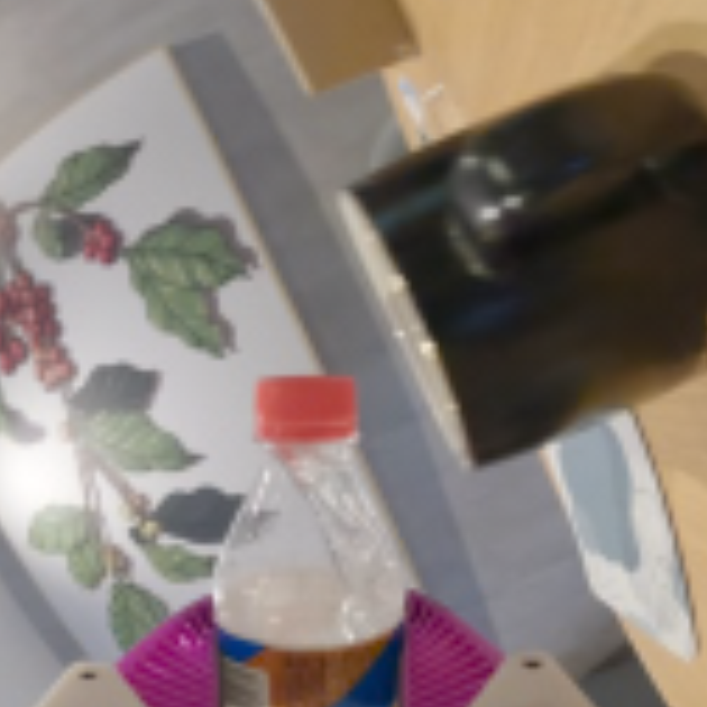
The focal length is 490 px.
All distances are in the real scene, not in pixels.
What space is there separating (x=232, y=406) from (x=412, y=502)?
0.552 meters

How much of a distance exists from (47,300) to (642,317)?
4.670 feet

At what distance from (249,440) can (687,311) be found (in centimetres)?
120.3

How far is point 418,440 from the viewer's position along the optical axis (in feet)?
4.216

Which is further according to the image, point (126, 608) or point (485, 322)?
point (126, 608)

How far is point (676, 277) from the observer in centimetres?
9.2

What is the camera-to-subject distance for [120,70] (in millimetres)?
1151

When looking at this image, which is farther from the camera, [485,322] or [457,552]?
[457,552]

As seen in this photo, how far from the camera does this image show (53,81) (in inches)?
45.18

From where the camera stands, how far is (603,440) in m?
0.288

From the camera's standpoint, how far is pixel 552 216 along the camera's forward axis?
9.1cm

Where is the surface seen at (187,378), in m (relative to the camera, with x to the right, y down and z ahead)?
(-0.421, 0.060, 1.206)

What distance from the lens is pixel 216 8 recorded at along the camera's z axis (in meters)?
1.138

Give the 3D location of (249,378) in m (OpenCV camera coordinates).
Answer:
(-0.258, 0.061, 1.209)

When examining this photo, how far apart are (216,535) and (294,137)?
109.4 centimetres

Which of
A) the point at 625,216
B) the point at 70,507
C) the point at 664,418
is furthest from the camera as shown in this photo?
the point at 70,507

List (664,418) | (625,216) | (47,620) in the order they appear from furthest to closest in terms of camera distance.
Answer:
(47,620)
(664,418)
(625,216)

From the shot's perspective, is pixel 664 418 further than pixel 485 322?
Yes

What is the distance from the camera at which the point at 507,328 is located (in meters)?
0.096

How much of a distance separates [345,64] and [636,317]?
0.824 feet

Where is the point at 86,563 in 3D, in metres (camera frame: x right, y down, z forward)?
(-0.826, 0.646, 1.266)

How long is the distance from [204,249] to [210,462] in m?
0.553

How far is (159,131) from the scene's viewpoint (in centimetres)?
113.6
